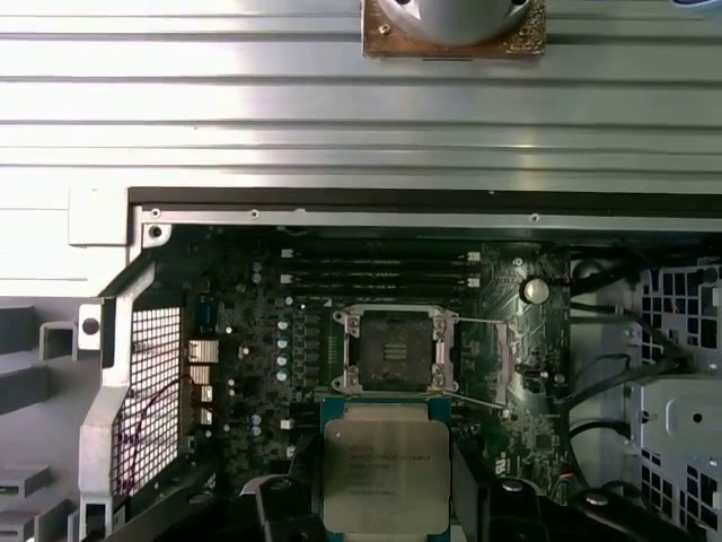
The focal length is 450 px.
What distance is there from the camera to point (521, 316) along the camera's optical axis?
1.203ft

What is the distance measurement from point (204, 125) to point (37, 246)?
18.5cm

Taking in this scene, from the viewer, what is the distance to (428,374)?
14.30 inches

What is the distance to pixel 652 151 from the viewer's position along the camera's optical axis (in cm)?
38.7

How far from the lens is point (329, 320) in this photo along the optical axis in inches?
14.52

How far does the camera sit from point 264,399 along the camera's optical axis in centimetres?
36.8

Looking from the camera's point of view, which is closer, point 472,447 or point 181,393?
point 472,447

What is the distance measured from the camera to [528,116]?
1.282ft

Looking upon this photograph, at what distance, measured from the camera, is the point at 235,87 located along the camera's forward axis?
39.6cm

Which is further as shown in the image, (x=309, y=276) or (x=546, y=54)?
(x=546, y=54)

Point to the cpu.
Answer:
(384, 461)

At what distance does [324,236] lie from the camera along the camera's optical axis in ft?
1.207

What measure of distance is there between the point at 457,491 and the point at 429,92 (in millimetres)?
344

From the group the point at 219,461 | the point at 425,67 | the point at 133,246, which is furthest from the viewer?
the point at 425,67

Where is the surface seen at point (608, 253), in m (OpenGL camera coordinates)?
(0.215, 0.020, -0.383)

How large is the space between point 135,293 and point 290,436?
18.5 cm

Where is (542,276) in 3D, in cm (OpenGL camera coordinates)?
(15.0, 0.1, -36.7)

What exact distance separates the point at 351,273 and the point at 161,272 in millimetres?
155
